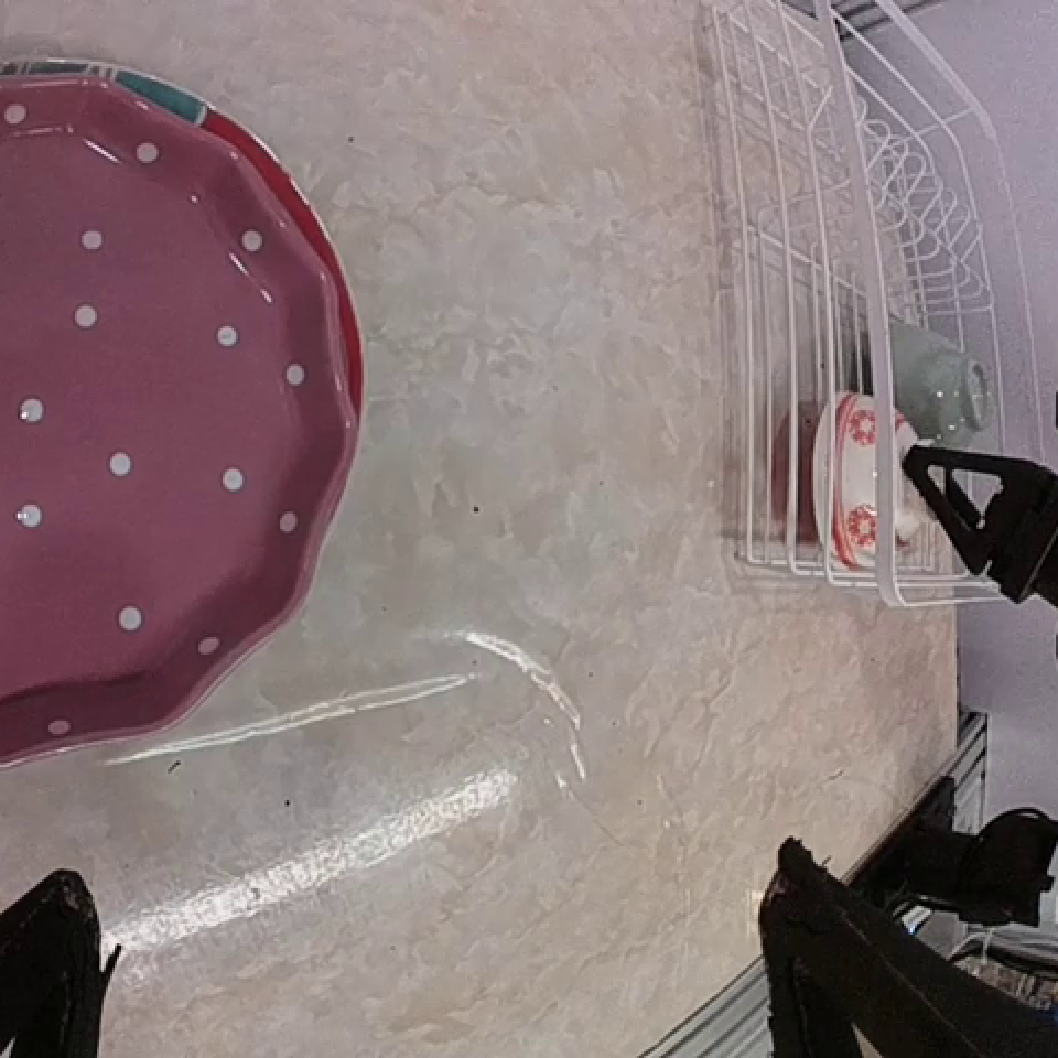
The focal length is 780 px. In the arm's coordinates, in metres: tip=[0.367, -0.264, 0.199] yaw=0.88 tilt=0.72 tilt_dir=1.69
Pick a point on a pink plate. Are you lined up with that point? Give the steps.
Pink plate: at (36, 428)
Spot straight below the gripper: (146, 700)
Offset right in the picture: about -0.040 m
Offset up in the picture: about 0.085 m
Picture right, in the arm's axes = (cos(yaw), sin(yaw)) = (cos(0.88), sin(0.88)) = (0.637, 0.771)
Picture up, in the arm's axes = (-sin(yaw), cos(yaw)) = (-0.771, 0.637)
Move = offset right * picture right + offset up * picture up = -0.040 * (0.637, 0.771) + 0.085 * (-0.771, 0.637) = (-0.091, 0.023) m
Goal = tip + move = (0.367, -0.264) + (-0.091, 0.023) = (0.276, -0.241) m
Length of the move = sqrt((-0.091)^2 + 0.023^2) = 0.094 m
Lined up (within 0.02 m)? 0.094 >= 0.02, so no
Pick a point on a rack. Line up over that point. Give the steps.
Rack: at (865, 208)
Spot straight below the gripper: (146, 700)
Offset right in the picture: about 0.299 m
Offset up in the picture: about 0.212 m
Picture right, in the arm's axes = (cos(yaw), sin(yaw)) = (cos(0.88), sin(0.88)) = (0.637, 0.771)
Picture up, in the arm's axes = (-sin(yaw), cos(yaw)) = (-0.771, 0.637)
Move = offset right * picture right + offset up * picture up = 0.299 * (0.637, 0.771) + 0.212 * (-0.771, 0.637) = (0.027, 0.366) m
Goal = tip + move = (0.367, -0.264) + (0.027, 0.366) = (0.394, 0.102) m
Length of the move = sqrt(0.027^2 + 0.366^2) = 0.367 m
Lined up before the move (within 0.02 m)? 0.367 >= 0.02, so no
